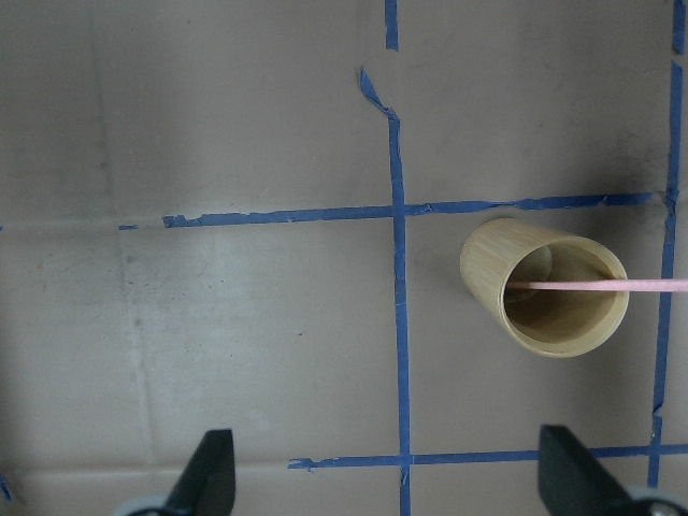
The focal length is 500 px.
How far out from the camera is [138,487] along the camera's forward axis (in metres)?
0.486

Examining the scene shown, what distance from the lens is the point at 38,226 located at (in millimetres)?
444

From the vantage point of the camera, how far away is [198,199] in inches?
17.24

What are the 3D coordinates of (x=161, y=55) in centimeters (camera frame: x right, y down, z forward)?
(-15.9, -16.8, 41.8)

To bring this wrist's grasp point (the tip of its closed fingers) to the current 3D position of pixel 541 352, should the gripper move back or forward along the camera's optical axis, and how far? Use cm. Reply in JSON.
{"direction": "forward", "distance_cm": 16.4}

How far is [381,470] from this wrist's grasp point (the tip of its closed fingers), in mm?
352

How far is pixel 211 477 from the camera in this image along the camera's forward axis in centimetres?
12.0

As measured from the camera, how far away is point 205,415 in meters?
0.472

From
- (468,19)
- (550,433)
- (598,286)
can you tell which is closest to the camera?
(550,433)

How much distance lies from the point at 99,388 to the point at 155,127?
25.0cm

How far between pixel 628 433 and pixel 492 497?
0.466 feet

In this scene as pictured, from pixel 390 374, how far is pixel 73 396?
0.302 m

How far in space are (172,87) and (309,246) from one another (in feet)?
0.584

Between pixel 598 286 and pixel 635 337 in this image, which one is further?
pixel 635 337

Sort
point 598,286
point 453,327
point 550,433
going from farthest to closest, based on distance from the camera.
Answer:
1. point 453,327
2. point 598,286
3. point 550,433

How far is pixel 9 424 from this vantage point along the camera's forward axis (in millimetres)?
477

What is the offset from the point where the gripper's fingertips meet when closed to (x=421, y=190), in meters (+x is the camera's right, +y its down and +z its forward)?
(0.052, -0.116, 0.274)

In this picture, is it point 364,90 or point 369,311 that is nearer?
point 364,90

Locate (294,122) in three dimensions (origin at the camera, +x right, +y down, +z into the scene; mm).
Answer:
(-48, -114, 425)

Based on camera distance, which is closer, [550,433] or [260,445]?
[550,433]

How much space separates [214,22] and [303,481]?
425 millimetres

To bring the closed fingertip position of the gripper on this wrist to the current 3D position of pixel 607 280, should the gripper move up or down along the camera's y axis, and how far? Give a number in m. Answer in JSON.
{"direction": "up", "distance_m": 0.044}

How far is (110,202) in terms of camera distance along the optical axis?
17.30 inches

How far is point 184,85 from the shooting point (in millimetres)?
422

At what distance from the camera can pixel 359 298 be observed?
1.478 feet

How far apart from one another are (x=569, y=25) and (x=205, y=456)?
431 mm

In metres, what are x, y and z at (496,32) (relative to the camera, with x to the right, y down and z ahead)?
(0.121, -0.184, 0.411)
